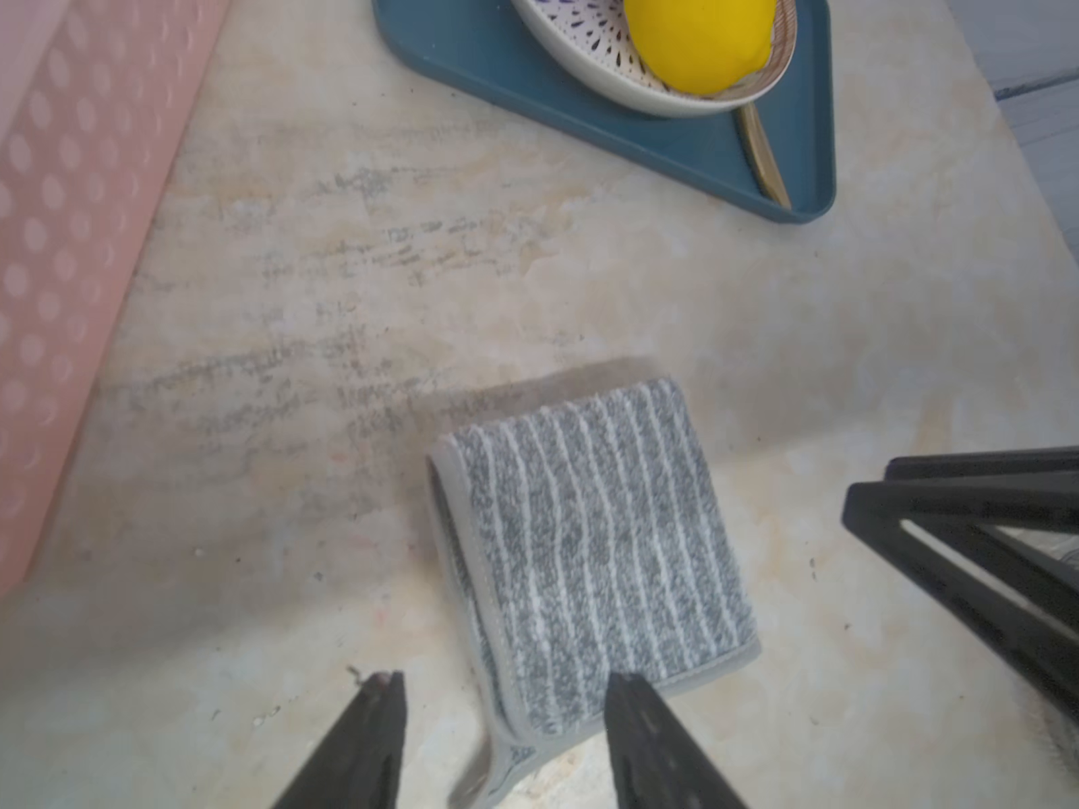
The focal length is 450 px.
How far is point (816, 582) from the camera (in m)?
0.242
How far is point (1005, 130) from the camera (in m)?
0.394
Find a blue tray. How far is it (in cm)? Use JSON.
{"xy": [466, 43], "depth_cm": 25.4}
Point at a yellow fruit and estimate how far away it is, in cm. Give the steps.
Pixel: (700, 40)
Edges: (636, 47), (769, 47)
Size in pixels = 769 - 636 = 133 px
True size ~ 7.1 cm
Depth = focal length * true size / size in pixels = 450 * 7.1 / 133 = 24.0 cm
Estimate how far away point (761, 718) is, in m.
0.217
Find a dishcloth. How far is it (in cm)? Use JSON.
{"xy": [587, 557], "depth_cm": 18.2}
